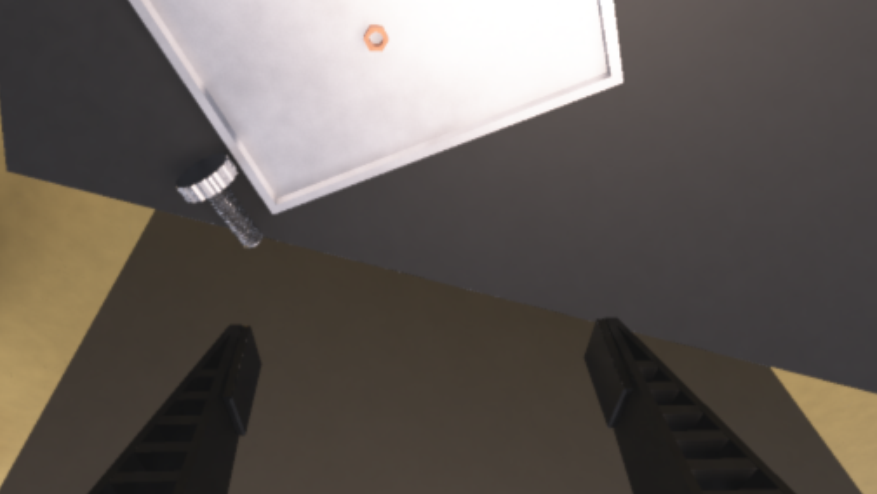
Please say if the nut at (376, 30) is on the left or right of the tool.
left

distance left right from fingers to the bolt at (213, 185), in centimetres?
left 12.0 cm

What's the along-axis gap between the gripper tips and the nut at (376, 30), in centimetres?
about 23.3 cm

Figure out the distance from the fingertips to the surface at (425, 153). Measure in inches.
about 9.5 in

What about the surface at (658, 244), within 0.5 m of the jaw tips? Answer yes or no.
yes

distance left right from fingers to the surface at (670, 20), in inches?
right 6.2 in

